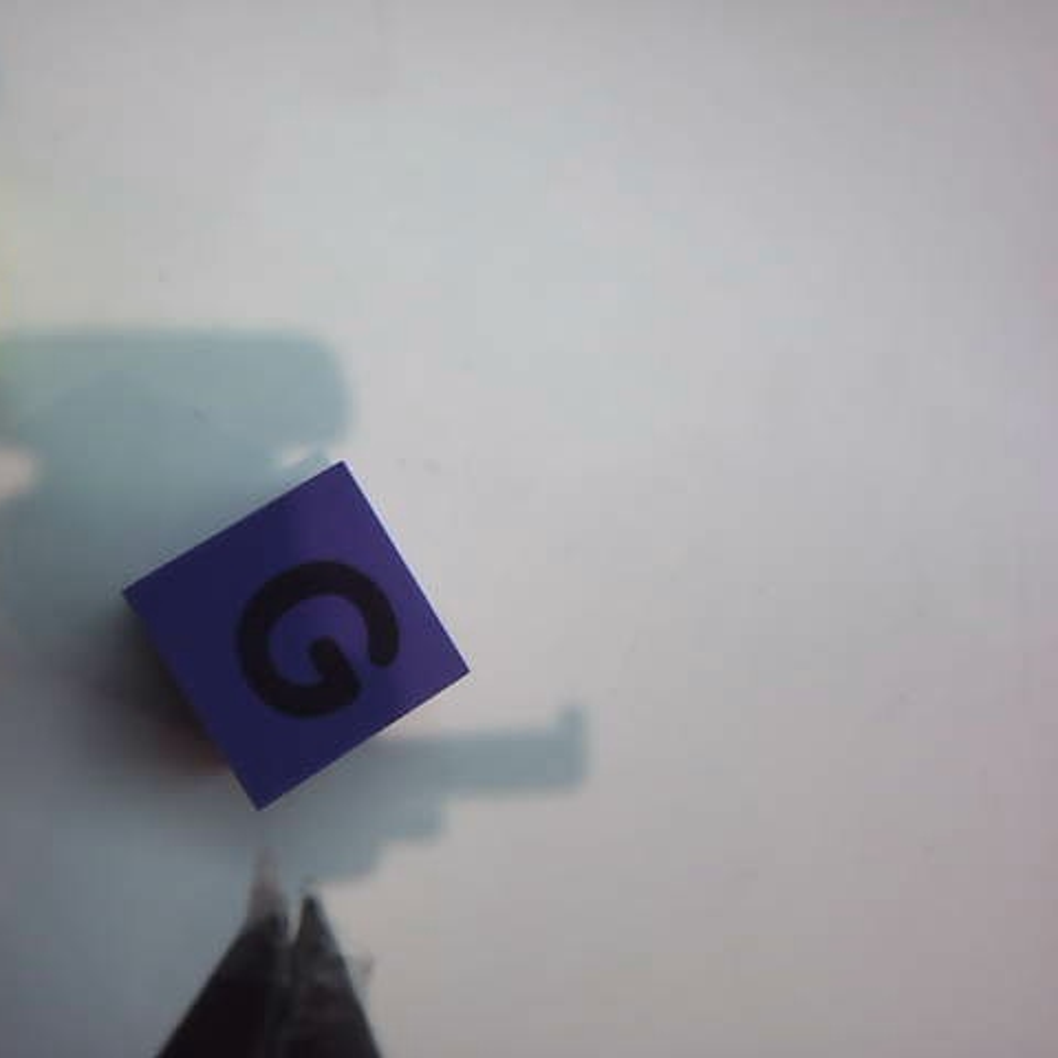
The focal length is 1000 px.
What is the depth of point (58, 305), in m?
0.24
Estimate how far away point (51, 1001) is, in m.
0.23
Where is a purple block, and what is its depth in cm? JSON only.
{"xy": [294, 627], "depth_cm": 19.7}
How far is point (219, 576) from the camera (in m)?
0.20
